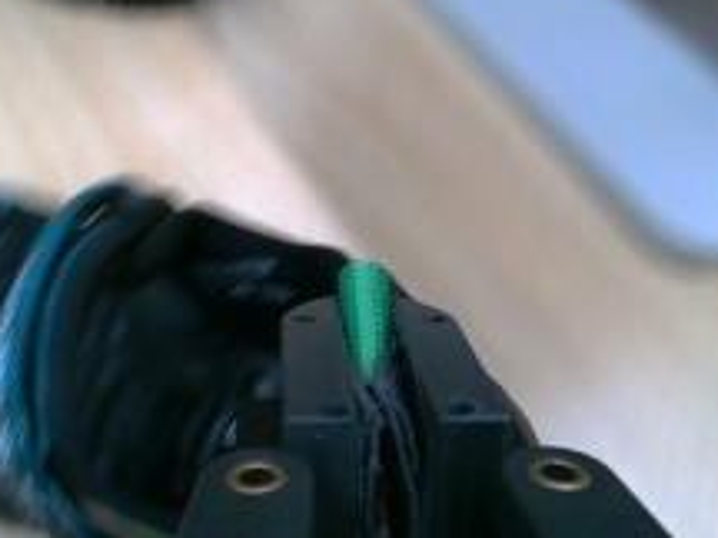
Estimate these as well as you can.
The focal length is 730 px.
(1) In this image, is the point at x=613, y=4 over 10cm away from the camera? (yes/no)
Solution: Yes
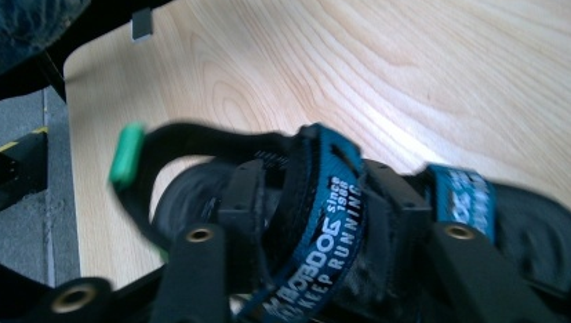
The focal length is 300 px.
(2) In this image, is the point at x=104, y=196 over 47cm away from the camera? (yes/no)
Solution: No
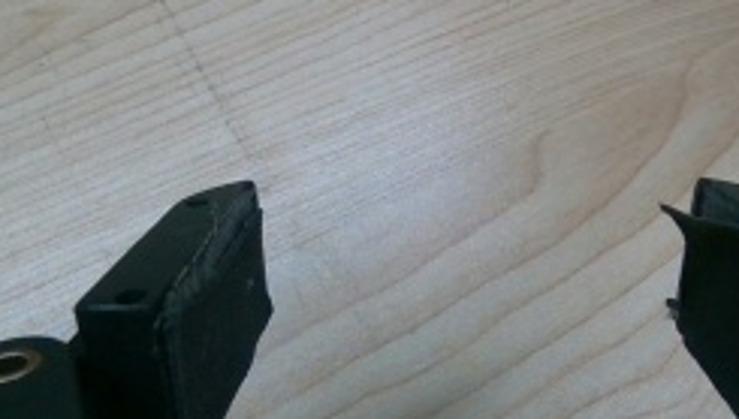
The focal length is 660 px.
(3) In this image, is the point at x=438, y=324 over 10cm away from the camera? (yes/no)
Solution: Yes
